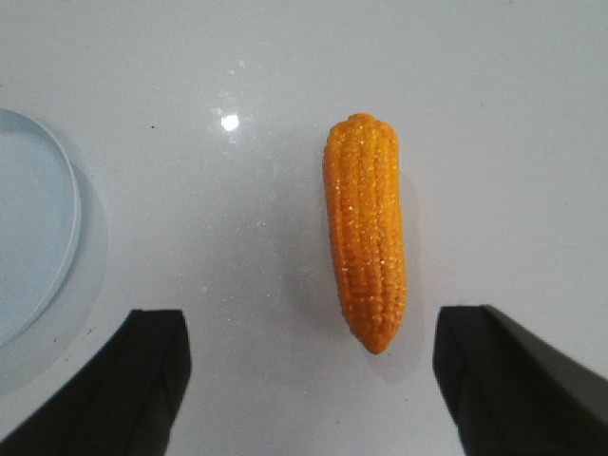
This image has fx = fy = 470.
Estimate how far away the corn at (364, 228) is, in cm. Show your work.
Real size ≈ 14.0 cm
Edges: (358, 113), (372, 352)
Size in the image = √((372 - 358)² + (352 - 113)²) = 239 px
Depth = focal length × real size / size in the image = 470 × 14.0 / 239 = 27.5 cm
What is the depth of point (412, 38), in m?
0.344
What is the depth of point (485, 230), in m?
0.296
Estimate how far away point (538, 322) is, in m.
0.276
